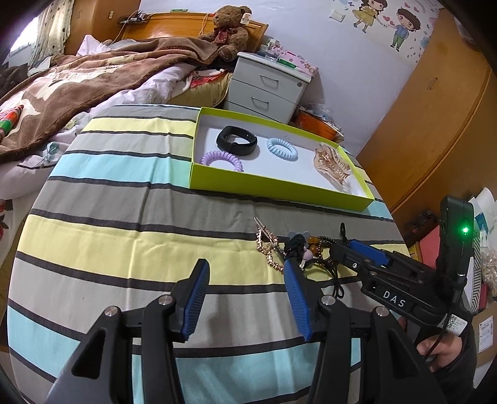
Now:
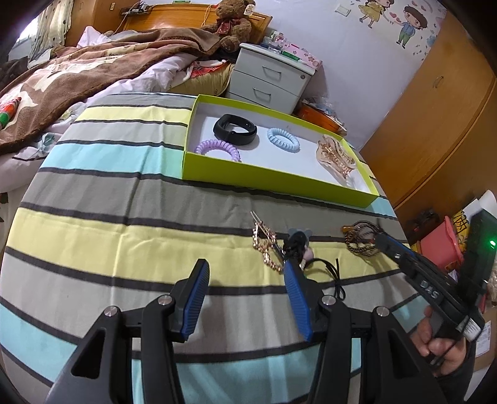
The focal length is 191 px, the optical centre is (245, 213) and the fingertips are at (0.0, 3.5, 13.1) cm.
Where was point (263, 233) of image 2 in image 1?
[265, 236]
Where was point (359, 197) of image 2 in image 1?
[356, 202]
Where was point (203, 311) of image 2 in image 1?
[208, 310]
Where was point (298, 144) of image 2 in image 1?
[296, 153]
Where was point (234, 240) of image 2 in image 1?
[240, 243]
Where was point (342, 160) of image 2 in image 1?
[338, 167]
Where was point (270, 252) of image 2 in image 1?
[273, 254]
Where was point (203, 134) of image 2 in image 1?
[207, 145]
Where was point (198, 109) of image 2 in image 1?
[201, 121]
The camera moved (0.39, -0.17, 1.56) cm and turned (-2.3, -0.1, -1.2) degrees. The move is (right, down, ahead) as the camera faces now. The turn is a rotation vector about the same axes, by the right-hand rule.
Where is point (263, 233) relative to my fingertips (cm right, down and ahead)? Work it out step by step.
In image 1: (265, 236)
Lens distortion: small
With the camera's turn undone = (265, 236) rotated by (2.3, 0.1, 1.2) degrees = (265, 229)
Shift in y = 229 - 233 = -4 px, too small to triangulate
Estimated depth ≈ 17.8 cm
Right of the camera = (x - centre x) · depth / focal length = (263 - 245) · 17.8 / 191 = 1.7 cm
Down from the camera = (y - centre y) · depth / focal length = (233 - 213) · 17.8 / 191 = 1.9 cm
Offset = (right, down, depth) - fingertips = (1.7, 1.9, 17.8) - (0.0, 3.5, 13.1) = (1.7, -1.6, 4.7) cm
Between the fingers? no
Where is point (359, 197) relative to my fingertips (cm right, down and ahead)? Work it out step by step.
In image 1: (356, 202)
Lens distortion: too large to triangulate
Estimated depth ≈ 23.9 cm
Right of the camera ≈ 16.4 cm
Down from the camera ≈ -2.3 cm
Offset = (right, down, depth) - fingertips = (16.4, -2.3, 23.9) - (0.0, 3.5, 13.1) = (16.4, -5.8, 10.8) cm
Between the fingers? no
